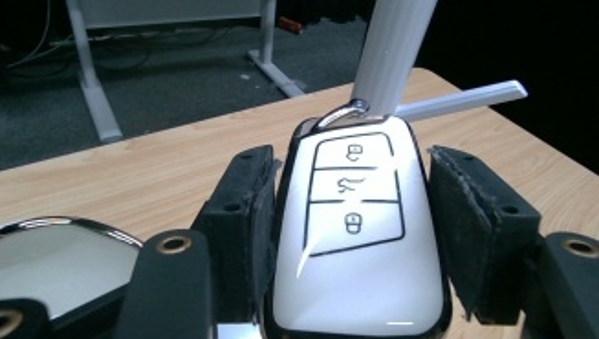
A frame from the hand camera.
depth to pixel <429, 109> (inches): 6.0
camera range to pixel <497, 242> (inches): 2.8
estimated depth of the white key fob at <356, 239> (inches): 3.5
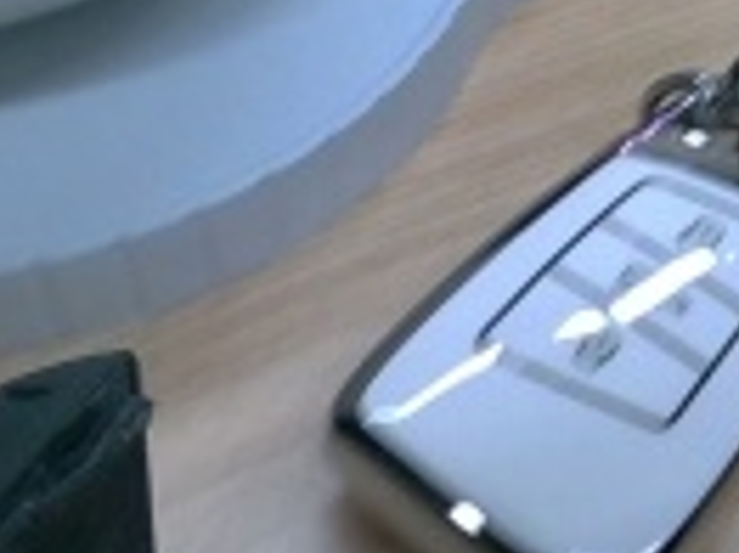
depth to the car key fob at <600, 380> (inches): 5.3
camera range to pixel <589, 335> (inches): 5.4
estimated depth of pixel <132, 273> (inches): 6.1
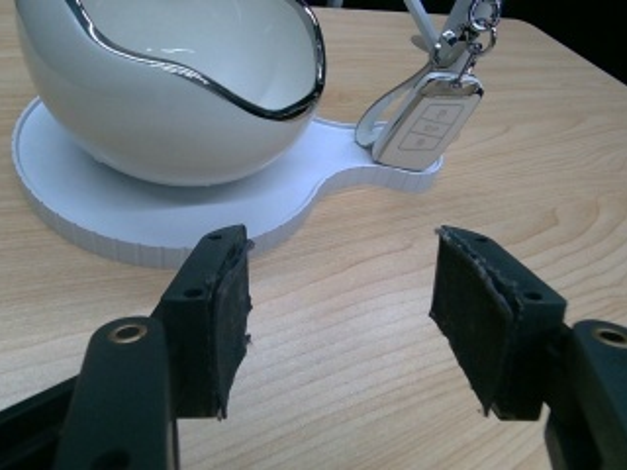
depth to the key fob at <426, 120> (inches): 9.6
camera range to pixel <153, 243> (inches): 7.6
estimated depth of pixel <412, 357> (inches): 7.9
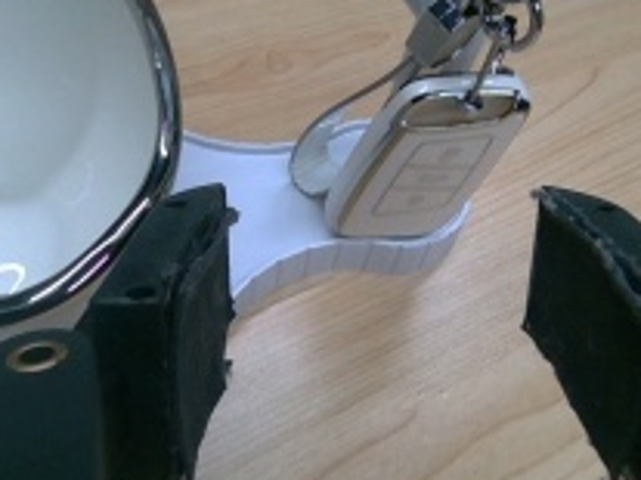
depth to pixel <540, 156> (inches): 10.9
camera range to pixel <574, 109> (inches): 11.8
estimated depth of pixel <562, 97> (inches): 11.9
